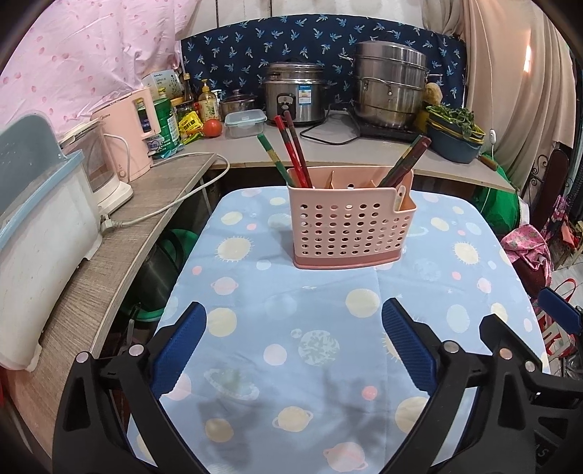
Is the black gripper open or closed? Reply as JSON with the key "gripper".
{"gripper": "open"}
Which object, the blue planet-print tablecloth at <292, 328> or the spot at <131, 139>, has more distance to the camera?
the spot at <131, 139>
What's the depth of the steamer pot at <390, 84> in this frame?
54.9 cm
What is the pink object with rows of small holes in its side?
It is a plastic basket with long-handled items standing in it.
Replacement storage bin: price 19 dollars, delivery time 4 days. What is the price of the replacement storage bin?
19 dollars
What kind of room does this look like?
A home kitchen
